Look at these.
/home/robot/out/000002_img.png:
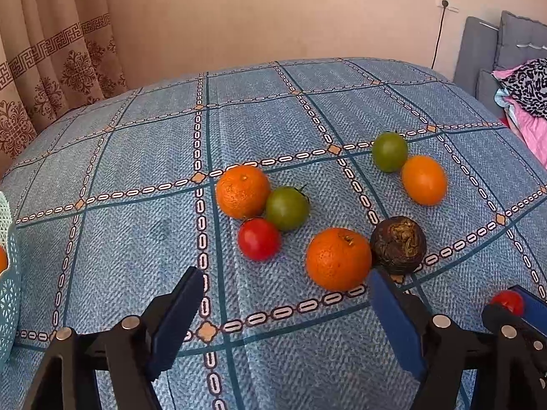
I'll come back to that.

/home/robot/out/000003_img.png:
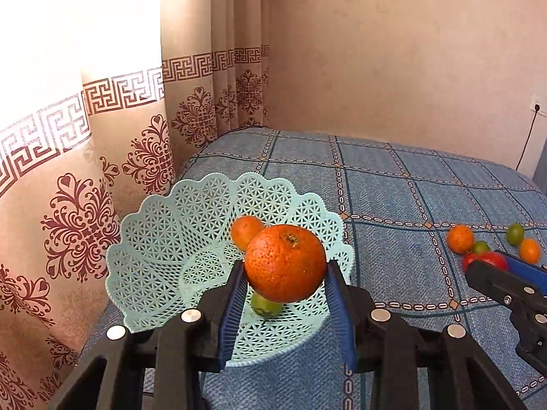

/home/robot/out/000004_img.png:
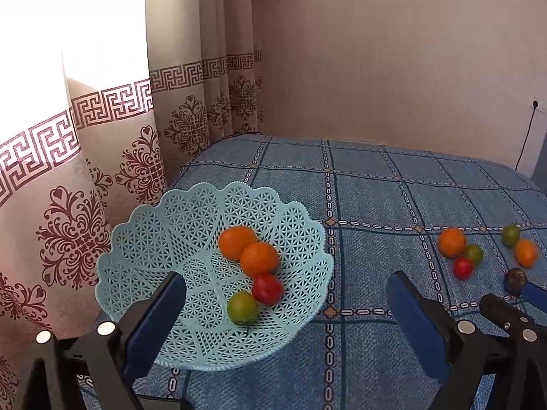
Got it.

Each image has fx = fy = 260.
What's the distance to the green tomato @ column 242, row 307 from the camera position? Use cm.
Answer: 20.0
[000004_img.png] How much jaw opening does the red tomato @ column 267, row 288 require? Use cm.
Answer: 2.8
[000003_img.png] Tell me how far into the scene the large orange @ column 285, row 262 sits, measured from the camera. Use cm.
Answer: 10.4
